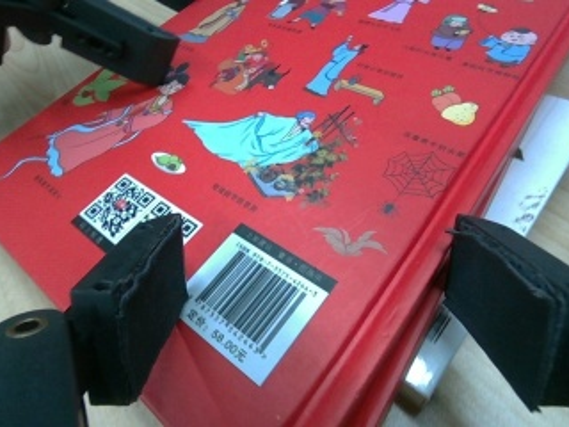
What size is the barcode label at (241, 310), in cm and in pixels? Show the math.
Physical size ≈ 2.7 cm
Edge pixels: (214, 348), (286, 251)
Size in pixels = √((286 − 214)² + (348 − 251)²) = 121 px
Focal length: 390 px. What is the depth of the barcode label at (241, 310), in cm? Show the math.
Depth = focal length × physical size / size in pixels = 390 × 2.7 / 121 = 8.7 cm
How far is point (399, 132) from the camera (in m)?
0.112
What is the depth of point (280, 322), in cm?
8.5
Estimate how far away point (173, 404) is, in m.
0.079
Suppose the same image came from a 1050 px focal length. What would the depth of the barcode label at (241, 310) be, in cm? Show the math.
Depth = focal length × physical size / size in pixels = 1050 × 2.7 / 121 = 23.4 cm
